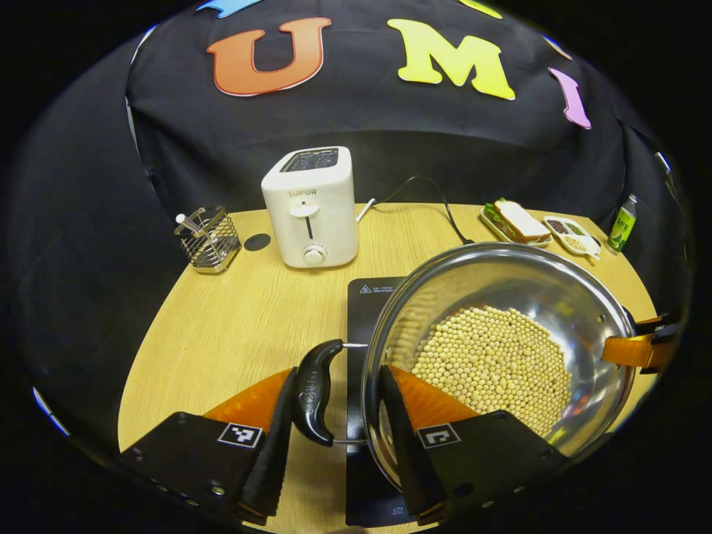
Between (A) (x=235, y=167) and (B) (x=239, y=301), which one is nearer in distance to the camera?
(B) (x=239, y=301)

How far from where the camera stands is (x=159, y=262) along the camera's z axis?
0.520 metres

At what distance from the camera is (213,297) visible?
0.318 meters

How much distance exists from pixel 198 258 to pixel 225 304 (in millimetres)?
105

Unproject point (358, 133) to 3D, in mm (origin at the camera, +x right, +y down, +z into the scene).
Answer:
(9, -350, 468)

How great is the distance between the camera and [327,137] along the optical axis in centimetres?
47.0

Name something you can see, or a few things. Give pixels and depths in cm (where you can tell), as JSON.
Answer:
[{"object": "shiny silver steel pot", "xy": [564, 297]}, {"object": "silver wire-mesh basket", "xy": [210, 239]}, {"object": "white boxy toaster", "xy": [311, 208], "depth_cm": 27.7}, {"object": "flat black glass induction cooktop", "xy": [364, 297]}]

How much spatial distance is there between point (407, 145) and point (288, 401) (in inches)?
23.16

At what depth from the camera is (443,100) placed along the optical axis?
404 millimetres

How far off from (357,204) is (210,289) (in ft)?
1.242

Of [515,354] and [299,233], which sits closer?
[515,354]

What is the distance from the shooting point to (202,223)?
13.38 inches

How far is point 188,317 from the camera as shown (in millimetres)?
285

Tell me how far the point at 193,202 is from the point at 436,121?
2.285 ft

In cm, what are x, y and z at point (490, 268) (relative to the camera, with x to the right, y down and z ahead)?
(12.4, 0.2, 19.3)

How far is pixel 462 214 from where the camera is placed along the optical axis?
0.500 metres

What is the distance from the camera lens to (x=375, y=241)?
420 mm

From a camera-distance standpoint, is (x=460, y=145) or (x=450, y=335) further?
(x=460, y=145)
